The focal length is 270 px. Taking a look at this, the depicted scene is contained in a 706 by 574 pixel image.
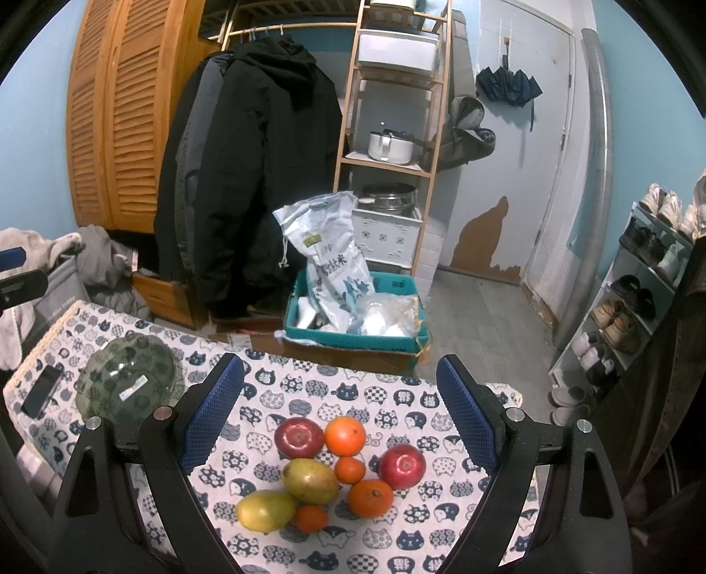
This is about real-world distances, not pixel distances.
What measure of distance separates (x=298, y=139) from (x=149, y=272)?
84.1 centimetres

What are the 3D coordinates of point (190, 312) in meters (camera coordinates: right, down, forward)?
(-0.589, 0.104, 0.946)

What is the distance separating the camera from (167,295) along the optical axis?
36.36 inches

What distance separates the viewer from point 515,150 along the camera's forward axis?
123.6 centimetres

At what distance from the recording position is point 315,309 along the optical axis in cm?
72.3

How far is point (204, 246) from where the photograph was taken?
0.636 m

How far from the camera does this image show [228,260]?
70.3 centimetres

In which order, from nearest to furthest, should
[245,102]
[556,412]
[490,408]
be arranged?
[490,408]
[245,102]
[556,412]

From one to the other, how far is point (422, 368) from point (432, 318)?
352 mm

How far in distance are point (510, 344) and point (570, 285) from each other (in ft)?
1.984

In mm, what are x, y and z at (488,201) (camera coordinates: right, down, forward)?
(905, -519, 1441)

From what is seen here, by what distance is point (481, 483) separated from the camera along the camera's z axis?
0.313 m

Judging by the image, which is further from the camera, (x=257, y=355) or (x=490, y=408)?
(x=257, y=355)

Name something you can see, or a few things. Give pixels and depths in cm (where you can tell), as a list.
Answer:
- cat-pattern tablecloth (397, 529)
- dark phone (42, 390)
- tall white bag (329, 261): 69.0 cm
- white pot (391, 145): 73.4 cm
- rack (634, 300)
- wooden shelf (388, 168): 74.9 cm

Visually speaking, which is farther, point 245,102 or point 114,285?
point 114,285

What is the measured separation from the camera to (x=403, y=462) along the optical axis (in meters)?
0.317

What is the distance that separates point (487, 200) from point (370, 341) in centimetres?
133.2

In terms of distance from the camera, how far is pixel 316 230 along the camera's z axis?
641 mm
